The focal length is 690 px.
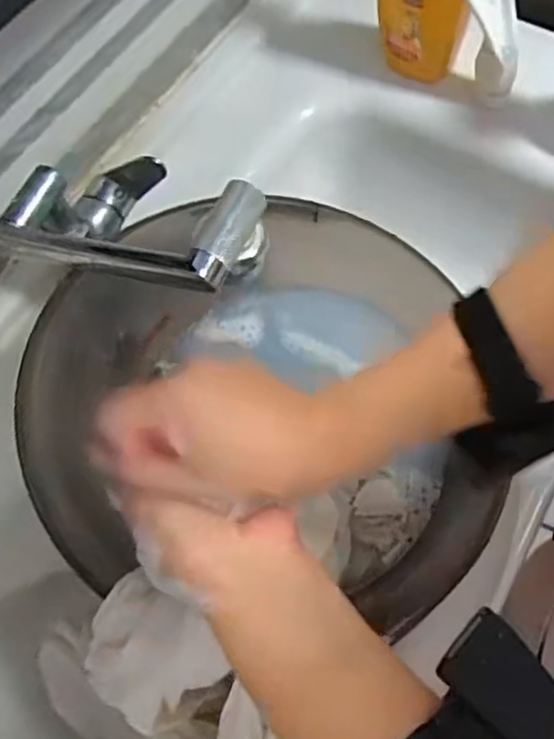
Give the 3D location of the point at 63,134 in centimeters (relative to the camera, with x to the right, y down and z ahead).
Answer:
(-18.4, -20.5, 60.3)

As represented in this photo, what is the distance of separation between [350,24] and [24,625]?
70.5cm

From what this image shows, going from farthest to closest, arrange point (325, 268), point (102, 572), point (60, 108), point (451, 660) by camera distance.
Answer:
1. point (325, 268)
2. point (60, 108)
3. point (102, 572)
4. point (451, 660)

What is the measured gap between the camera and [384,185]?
708 millimetres

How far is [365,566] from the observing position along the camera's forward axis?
57.4 centimetres

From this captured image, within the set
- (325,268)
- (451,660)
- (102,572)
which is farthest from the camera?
(325,268)

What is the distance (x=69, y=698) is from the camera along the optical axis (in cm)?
55.7

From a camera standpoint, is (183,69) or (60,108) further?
(183,69)

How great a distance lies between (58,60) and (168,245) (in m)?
0.171

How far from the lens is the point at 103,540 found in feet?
1.511

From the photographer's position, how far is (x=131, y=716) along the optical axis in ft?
1.429

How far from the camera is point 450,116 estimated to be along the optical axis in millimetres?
685

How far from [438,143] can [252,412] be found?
0.470 m

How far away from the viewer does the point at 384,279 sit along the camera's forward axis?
2.126ft

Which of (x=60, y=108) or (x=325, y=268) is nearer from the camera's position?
(x=60, y=108)

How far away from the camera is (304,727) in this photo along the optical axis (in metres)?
0.291

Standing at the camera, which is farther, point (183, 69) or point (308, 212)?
point (183, 69)

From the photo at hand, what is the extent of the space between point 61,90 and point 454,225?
393 millimetres

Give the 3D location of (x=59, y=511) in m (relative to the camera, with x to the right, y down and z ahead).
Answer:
(-0.138, 0.090, 0.464)

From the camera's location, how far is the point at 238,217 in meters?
0.408

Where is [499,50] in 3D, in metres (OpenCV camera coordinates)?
(0.218, -0.313, 0.638)

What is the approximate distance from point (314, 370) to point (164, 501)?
0.323 m

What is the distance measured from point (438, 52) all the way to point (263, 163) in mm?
209
